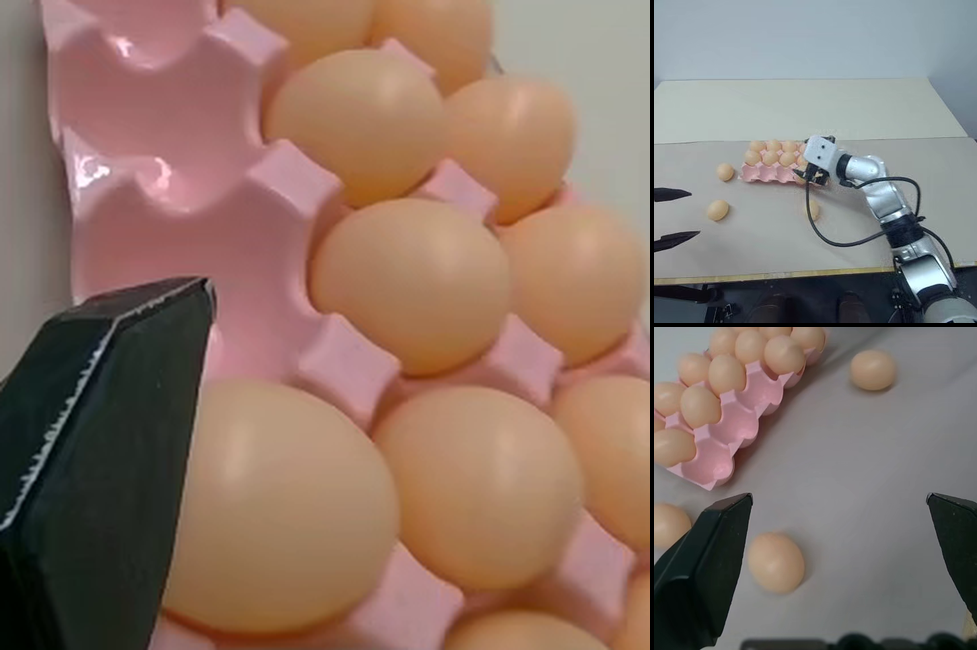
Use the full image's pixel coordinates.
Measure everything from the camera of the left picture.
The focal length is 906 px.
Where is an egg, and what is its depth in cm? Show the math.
Location: (275, 507)
Edge pixels: (269, 634), (312, 395)
Size in pixels = sqrt((312 - 269)^2 + (634 - 395)^2) = 243 px
Real size: about 3.7 cm
Distance from the camera = focal length * real size / size in pixels = 906 * 3.7 / 243 = 13.8 cm
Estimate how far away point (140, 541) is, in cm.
7.6
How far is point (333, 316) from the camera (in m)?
0.179
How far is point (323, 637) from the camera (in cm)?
14.4
